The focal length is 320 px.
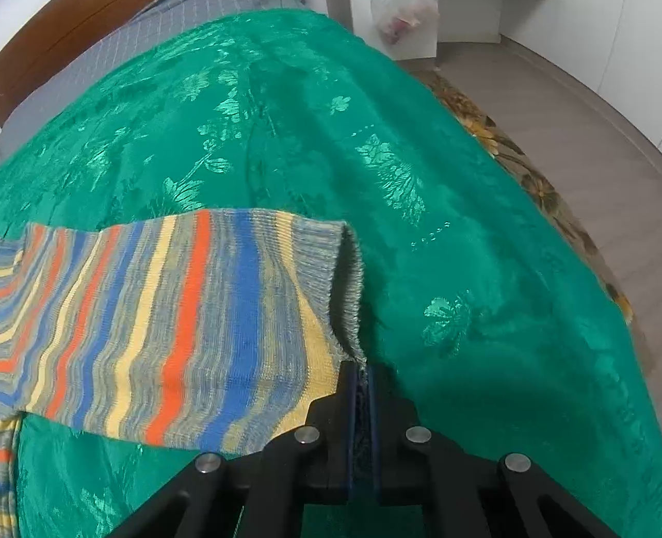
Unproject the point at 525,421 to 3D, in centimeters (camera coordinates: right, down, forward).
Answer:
(6.9, 5.4, 8.9)

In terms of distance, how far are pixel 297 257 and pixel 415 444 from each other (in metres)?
0.092

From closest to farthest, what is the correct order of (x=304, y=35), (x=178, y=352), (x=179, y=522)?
(x=179, y=522)
(x=178, y=352)
(x=304, y=35)

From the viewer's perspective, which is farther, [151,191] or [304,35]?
[304,35]

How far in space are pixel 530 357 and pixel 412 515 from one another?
7.3cm

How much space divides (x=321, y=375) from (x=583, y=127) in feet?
5.421

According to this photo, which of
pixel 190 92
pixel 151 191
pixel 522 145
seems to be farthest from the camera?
pixel 522 145

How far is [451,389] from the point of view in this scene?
0.335ft

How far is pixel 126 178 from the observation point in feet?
0.726

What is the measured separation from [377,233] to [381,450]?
10.0 centimetres

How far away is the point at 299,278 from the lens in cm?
13.2

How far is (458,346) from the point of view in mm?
109

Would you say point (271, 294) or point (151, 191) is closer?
point (271, 294)

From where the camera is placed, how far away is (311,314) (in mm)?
123

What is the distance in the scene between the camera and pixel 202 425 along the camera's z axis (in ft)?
0.354

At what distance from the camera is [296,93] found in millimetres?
237

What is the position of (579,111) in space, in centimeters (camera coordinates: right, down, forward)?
(123.3, -84.9, 110.2)

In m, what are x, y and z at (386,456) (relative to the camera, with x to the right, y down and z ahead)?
(0.013, 0.045, 0.066)

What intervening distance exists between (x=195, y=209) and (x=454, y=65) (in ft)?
5.870

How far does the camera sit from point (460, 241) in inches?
5.27

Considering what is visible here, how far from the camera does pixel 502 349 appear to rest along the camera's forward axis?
10.3cm

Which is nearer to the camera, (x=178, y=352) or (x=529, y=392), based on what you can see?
(x=529, y=392)

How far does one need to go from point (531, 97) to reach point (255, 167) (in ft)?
5.381
